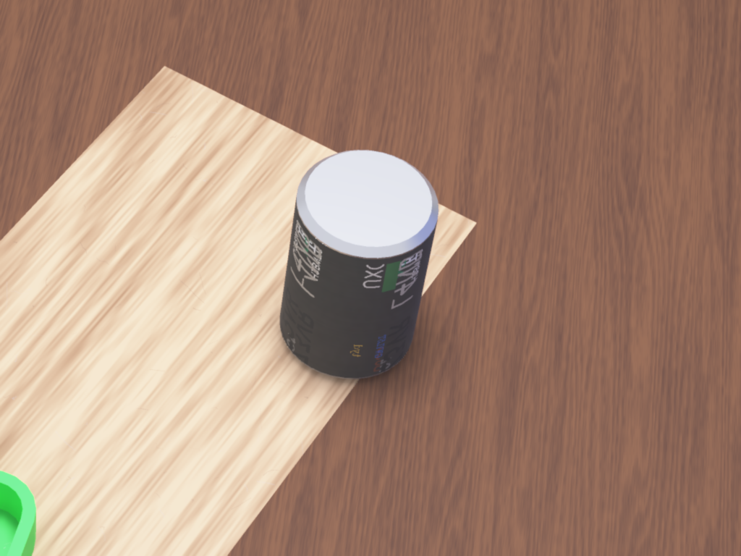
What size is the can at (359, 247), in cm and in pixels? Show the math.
True size ≈ 12.6 cm
Edges: (338, 377), (376, 151)
Size in pixels = √((376 − 338)² + (377 − 151)²) = 229 px
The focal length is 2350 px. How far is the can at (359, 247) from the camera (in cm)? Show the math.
Depth = focal length × true size ÷ size in pixels = 2350 × 12.6 ÷ 229 = 129.3 cm
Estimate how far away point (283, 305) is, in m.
1.269
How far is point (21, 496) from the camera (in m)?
1.170
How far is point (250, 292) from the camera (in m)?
1.304
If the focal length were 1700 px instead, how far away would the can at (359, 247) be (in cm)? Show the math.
Depth = focal length × true size ÷ size in pixels = 1700 × 12.6 ÷ 229 = 93.5 cm
